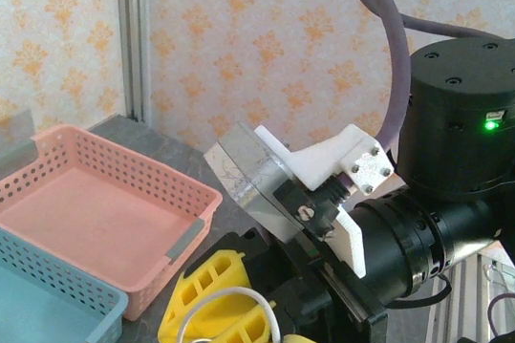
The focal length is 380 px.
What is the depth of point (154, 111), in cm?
82.9
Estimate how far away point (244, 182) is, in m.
0.139
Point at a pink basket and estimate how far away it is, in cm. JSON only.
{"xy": [102, 206], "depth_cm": 59.3}
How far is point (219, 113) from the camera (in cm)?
76.6
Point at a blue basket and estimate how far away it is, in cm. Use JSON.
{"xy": [49, 319], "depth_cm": 45.0}
